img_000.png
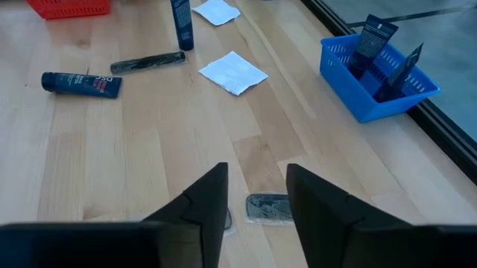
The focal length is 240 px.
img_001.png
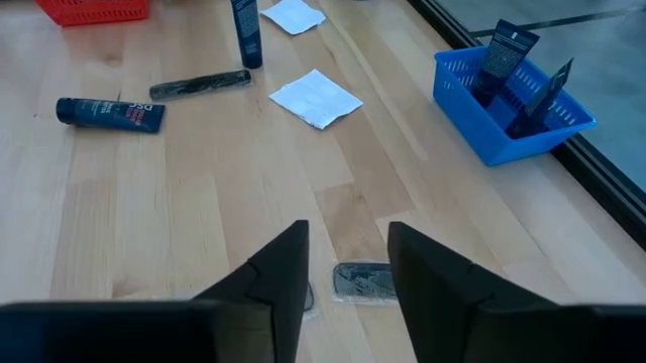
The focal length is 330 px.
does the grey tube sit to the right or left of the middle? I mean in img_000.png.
left
